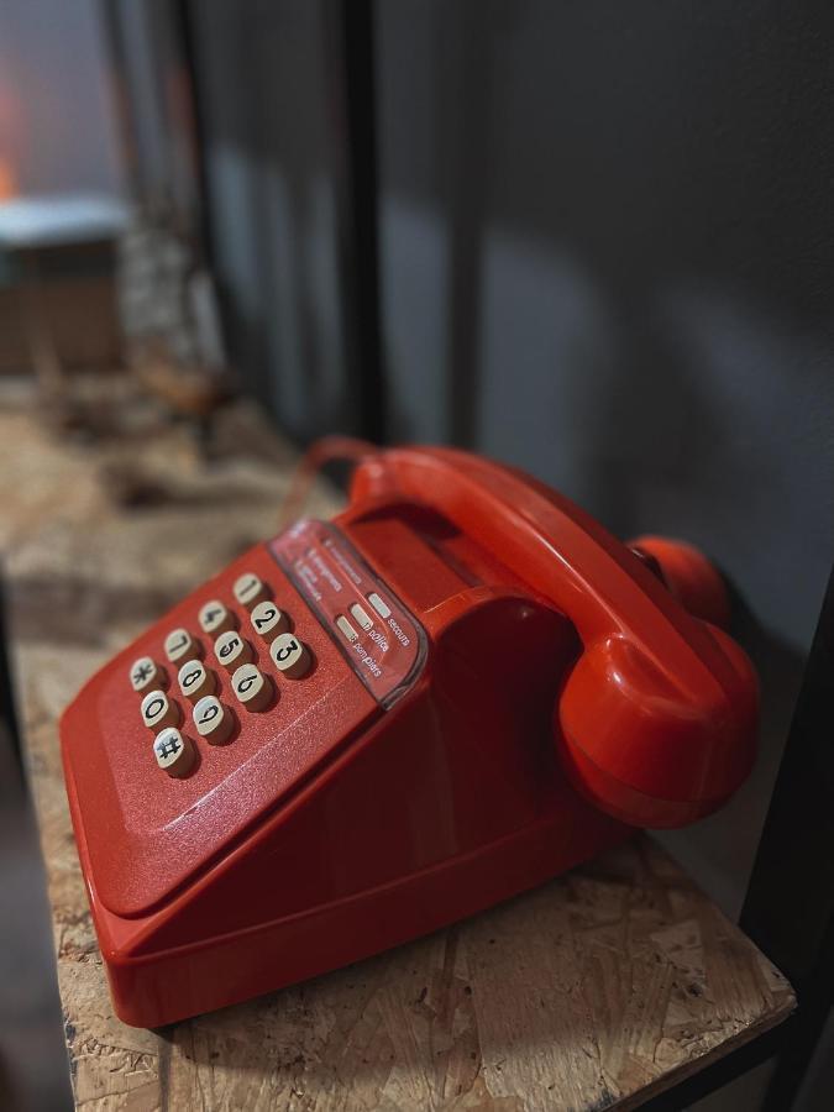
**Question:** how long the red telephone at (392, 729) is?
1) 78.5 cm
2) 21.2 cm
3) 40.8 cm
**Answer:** 2

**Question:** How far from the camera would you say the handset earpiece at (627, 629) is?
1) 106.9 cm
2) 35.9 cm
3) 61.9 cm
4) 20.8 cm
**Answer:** 2

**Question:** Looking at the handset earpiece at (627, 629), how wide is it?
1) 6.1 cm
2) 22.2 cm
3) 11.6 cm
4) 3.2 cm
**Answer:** 1

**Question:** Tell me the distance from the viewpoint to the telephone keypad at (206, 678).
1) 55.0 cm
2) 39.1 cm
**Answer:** 2

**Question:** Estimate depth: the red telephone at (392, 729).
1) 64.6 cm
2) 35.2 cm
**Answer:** 2

